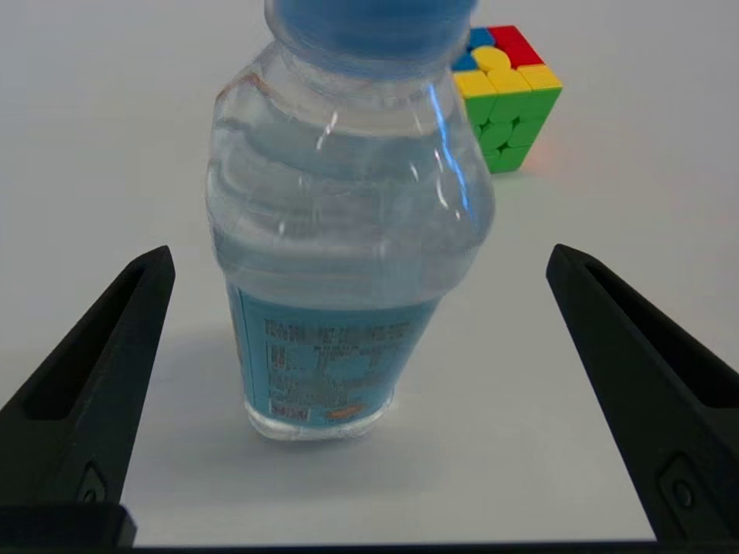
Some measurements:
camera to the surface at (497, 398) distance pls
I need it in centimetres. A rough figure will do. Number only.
21
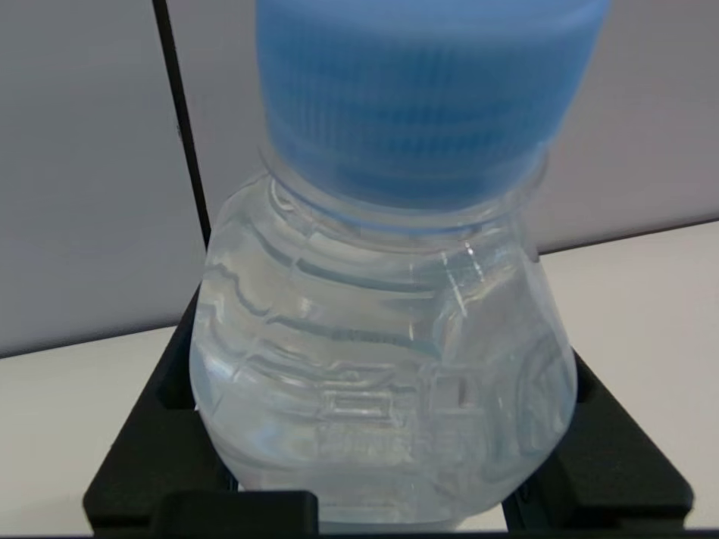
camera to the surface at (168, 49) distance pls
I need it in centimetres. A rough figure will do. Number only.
15
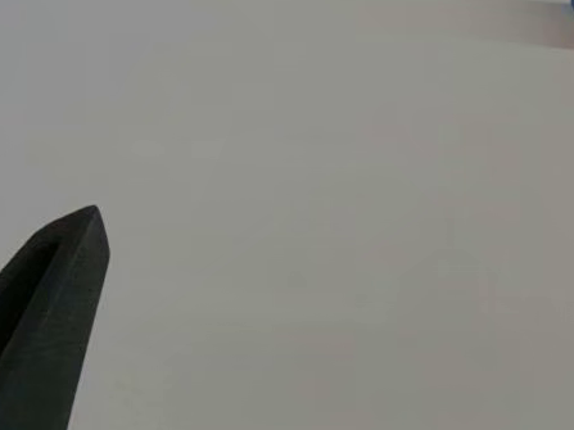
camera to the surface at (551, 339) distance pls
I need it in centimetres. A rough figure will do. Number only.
25
